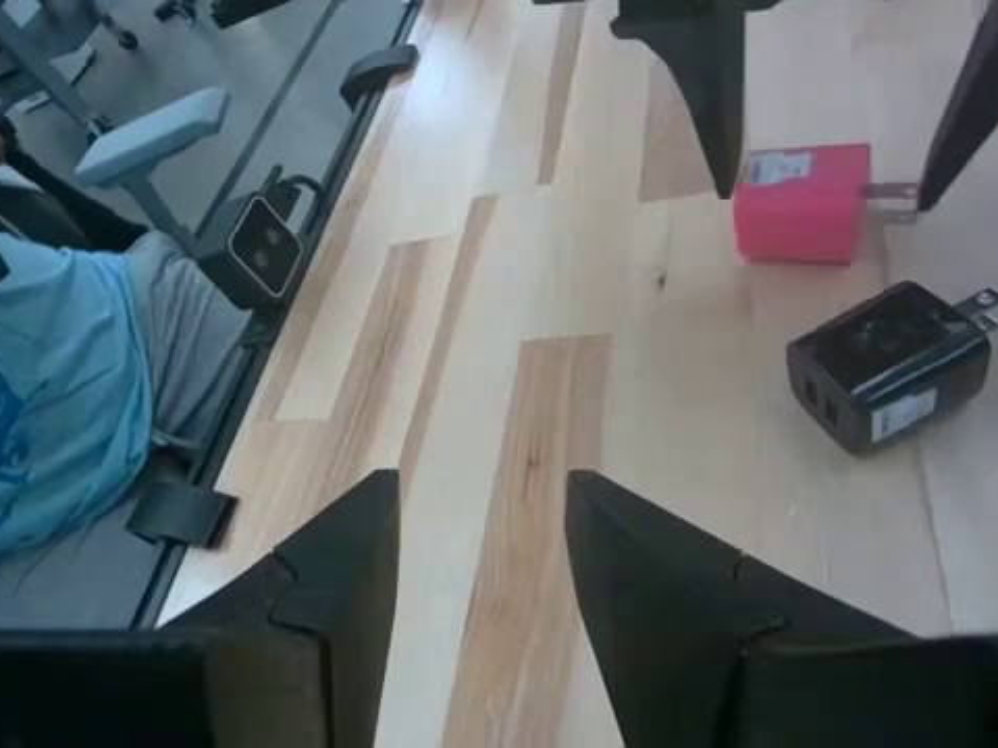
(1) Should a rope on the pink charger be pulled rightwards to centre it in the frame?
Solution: No
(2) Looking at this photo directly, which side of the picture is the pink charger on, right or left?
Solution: Right
